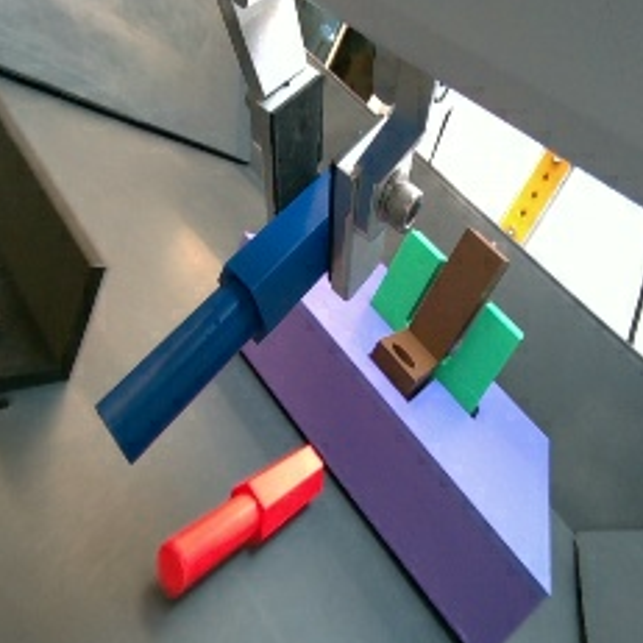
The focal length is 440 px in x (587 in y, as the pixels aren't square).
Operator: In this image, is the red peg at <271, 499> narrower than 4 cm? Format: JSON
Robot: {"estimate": true}
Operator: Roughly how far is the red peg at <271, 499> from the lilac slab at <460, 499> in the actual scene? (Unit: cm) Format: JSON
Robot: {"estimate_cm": 10.5}
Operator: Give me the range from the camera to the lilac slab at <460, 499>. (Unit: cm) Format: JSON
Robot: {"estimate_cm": 23.0}
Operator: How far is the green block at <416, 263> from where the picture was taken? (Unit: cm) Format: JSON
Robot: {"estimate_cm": 33.3}
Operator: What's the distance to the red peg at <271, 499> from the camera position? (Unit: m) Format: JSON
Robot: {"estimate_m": 0.195}
